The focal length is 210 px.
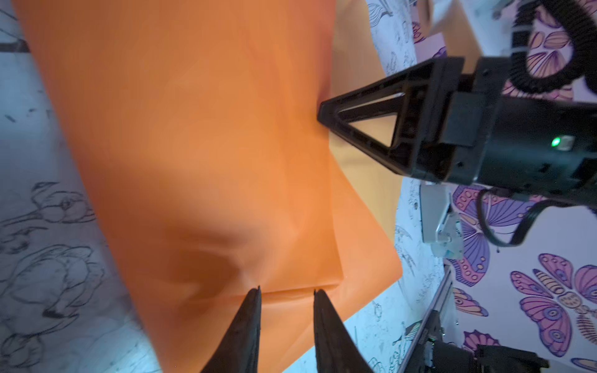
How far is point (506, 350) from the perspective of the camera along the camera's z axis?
0.301 m

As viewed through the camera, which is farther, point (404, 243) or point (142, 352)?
point (404, 243)

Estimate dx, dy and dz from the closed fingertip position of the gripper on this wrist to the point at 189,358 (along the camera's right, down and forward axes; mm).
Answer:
(-53, 41, 22)

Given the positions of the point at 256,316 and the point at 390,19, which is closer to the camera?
the point at 256,316

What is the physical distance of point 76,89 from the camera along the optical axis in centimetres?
9.3

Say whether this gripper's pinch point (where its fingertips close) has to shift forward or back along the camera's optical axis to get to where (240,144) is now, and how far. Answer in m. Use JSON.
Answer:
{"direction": "forward", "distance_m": 0.021}

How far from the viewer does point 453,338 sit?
0.536m

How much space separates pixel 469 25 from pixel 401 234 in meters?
0.299

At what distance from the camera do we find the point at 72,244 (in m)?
0.091

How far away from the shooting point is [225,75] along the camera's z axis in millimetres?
110

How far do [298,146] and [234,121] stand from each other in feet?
0.169

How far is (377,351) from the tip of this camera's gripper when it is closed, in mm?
257

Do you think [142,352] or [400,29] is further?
[400,29]

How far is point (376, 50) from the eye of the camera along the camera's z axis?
0.361m

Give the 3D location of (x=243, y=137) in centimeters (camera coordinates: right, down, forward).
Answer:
(-2.4, -2.3, 11.6)

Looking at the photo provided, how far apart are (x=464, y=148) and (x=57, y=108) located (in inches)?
7.82

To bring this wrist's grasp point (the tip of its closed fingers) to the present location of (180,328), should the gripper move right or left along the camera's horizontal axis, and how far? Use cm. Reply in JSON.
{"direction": "left", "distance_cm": 5.7}

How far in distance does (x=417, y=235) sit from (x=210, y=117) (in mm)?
459

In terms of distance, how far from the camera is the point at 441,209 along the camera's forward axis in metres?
0.428

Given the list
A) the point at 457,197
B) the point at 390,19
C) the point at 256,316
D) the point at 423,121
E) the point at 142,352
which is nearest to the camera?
the point at 256,316

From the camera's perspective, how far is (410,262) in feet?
1.250

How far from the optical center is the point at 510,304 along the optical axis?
20.07 inches

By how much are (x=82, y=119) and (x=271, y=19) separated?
0.381 feet

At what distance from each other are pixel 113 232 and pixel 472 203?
0.723 metres

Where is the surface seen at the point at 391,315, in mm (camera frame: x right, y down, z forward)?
(152, 181, 304)

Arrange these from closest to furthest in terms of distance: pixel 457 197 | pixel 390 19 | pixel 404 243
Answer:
pixel 404 243, pixel 390 19, pixel 457 197

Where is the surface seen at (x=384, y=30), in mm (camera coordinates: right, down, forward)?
(189, -272, 401)
